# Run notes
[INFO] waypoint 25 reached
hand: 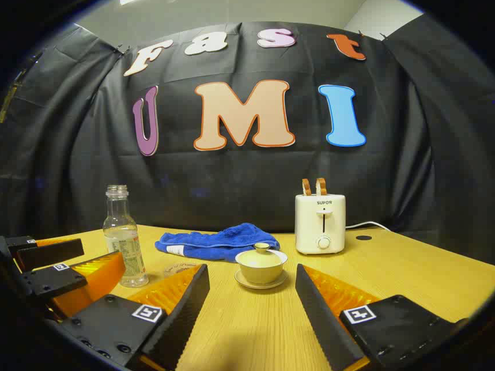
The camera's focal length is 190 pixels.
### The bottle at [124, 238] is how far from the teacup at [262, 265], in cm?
The Euclidean distance from the teacup at [262, 265] to the bottle at [124, 238] measures 23.3cm.

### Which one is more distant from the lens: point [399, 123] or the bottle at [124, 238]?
Of point [399, 123] and the bottle at [124, 238], the one sitting further away is point [399, 123].

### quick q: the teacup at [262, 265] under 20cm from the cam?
No

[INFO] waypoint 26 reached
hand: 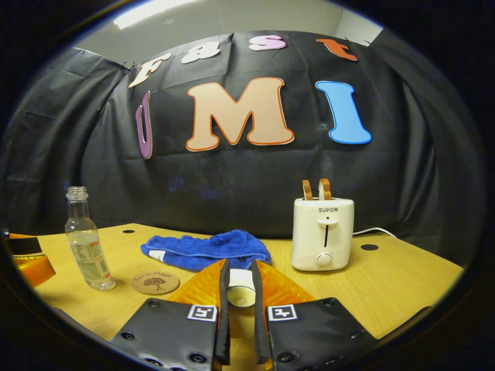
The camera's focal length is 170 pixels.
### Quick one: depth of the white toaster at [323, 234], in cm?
Looking through the camera, the white toaster at [323, 234] is about 27.6cm away.

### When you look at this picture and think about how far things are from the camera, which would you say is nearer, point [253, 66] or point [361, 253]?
Of point [361, 253] and point [253, 66], the one nearer the lens is point [361, 253].

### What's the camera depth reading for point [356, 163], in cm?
Point [356, 163] appears at a camera distance of 45.4cm.

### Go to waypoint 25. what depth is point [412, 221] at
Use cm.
The range from the camera to point [412, 221] is 54.3cm.

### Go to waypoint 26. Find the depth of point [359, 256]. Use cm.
The z-distance from the camera to point [359, 256] is 31.6cm.

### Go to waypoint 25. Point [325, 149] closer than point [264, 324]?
No

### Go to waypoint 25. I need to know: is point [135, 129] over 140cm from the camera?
No

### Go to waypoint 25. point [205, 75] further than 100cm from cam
No

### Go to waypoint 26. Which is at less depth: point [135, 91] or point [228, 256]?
Measured from the camera, the closer of point [135, 91] and point [228, 256] is point [228, 256].

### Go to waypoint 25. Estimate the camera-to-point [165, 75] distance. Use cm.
Looking through the camera, point [165, 75] is about 69.2cm away.

